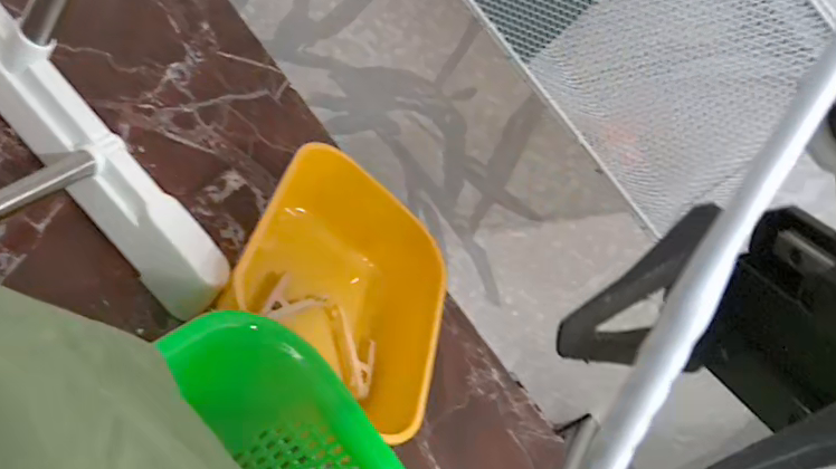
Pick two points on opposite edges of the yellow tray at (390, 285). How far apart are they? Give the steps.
Actual size ≈ 17.8 cm
Edges: (260, 219), (436, 351)
Size in the image = √((436 - 260)² + (351 - 219)²) = 220 px
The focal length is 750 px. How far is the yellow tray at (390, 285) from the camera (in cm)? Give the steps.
Distance = focal length · actual size / size in the image = 750 · 17.8 / 220 = 60.7 cm
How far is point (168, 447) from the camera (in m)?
0.312
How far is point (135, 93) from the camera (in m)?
0.618
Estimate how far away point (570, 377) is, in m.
0.812
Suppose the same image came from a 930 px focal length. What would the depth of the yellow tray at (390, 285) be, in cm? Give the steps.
Distance = focal length · actual size / size in the image = 930 · 17.8 / 220 = 75.2 cm
